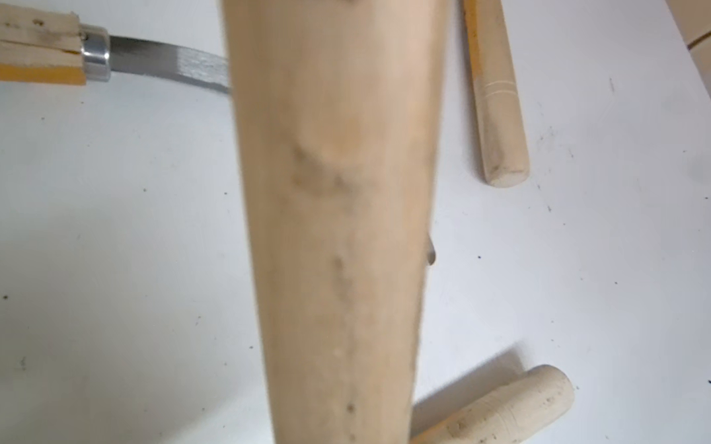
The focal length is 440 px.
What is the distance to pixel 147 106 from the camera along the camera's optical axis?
0.172m

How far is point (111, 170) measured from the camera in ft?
0.521

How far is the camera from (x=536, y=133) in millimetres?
296

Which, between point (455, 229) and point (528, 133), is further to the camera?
point (528, 133)

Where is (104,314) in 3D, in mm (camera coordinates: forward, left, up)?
(144, 84, -29)

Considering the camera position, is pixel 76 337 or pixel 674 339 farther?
pixel 674 339

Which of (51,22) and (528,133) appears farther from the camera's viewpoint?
(528,133)

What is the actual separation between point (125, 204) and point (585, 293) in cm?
25.9

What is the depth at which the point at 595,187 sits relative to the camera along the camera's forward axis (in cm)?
31.4

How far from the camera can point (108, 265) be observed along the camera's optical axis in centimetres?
14.9

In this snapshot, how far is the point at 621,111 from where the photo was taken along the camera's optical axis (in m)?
0.361

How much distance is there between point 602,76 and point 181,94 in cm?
32.3

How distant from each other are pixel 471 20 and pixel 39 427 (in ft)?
0.919

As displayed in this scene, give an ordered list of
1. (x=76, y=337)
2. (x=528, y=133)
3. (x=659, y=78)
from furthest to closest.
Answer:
1. (x=659, y=78)
2. (x=528, y=133)
3. (x=76, y=337)

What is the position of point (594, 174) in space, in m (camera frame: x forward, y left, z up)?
(0.318, -0.166, 0.030)

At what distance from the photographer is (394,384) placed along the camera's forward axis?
67 millimetres

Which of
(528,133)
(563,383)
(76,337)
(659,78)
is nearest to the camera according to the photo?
(76,337)

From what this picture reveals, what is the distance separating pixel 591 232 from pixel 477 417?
0.167 metres

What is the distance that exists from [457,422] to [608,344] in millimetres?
145

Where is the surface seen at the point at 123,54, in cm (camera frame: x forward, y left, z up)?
(16.8, 8.7, 5.8)

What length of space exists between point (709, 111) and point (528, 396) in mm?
398

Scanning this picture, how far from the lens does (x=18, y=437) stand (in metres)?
0.123

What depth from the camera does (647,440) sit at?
0.877 ft
